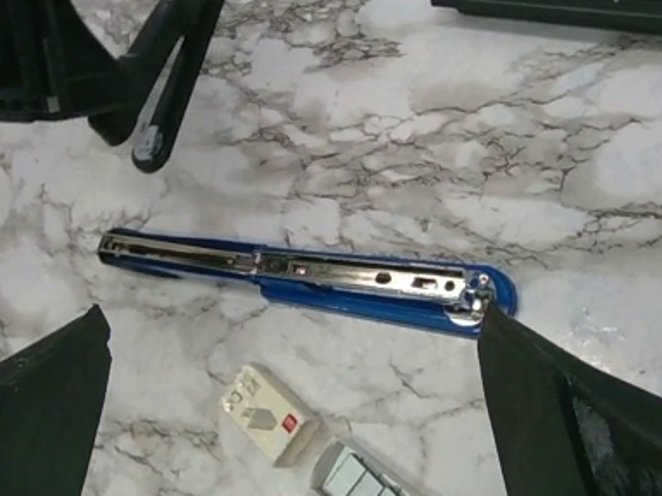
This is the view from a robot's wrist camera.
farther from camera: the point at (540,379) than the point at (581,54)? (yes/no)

no

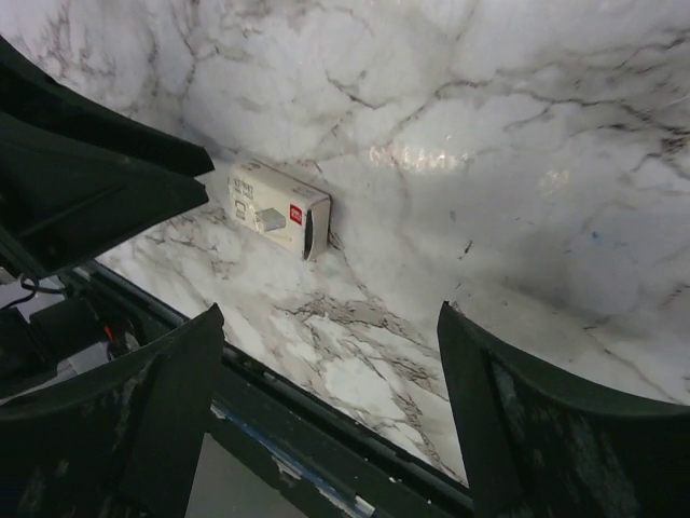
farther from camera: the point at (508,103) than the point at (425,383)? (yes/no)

no

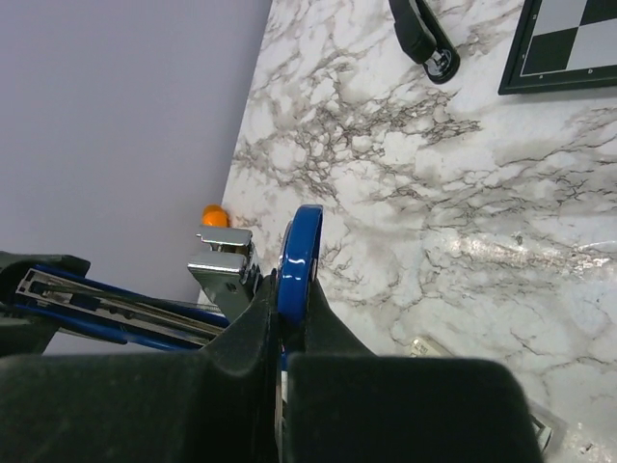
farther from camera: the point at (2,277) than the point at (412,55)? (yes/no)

no

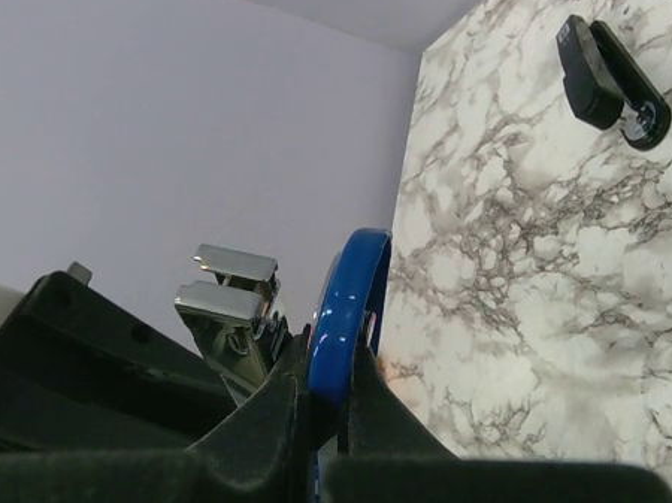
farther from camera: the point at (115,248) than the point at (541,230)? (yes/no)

yes

